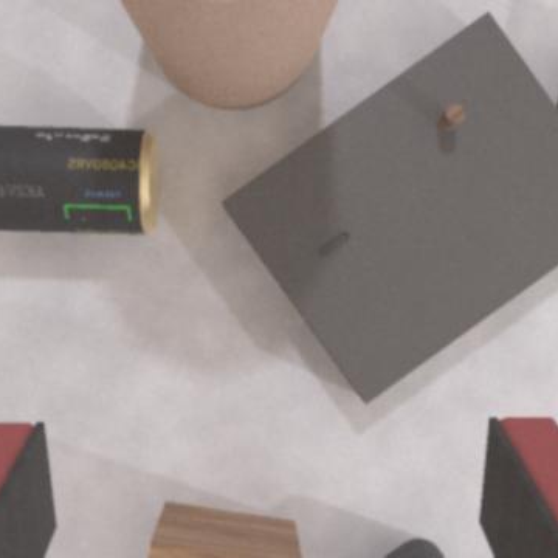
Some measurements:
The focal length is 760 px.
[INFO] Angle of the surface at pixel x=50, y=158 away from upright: 74°
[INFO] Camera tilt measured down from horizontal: 88°
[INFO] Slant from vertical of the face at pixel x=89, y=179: 86°
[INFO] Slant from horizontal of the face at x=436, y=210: 0°
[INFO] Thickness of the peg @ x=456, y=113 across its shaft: 1 centimetre
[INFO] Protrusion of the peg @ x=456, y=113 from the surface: 2 centimetres
